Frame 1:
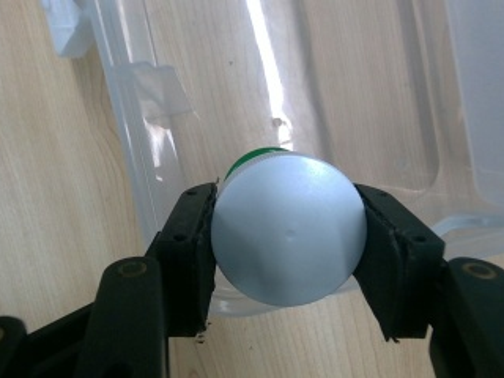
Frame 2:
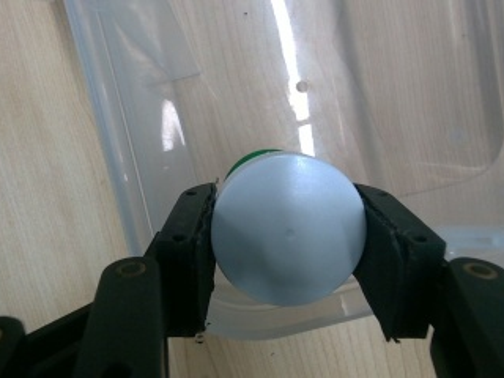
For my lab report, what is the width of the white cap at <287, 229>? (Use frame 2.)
1.5 in.
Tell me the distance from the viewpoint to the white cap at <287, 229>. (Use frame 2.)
3.3 in.
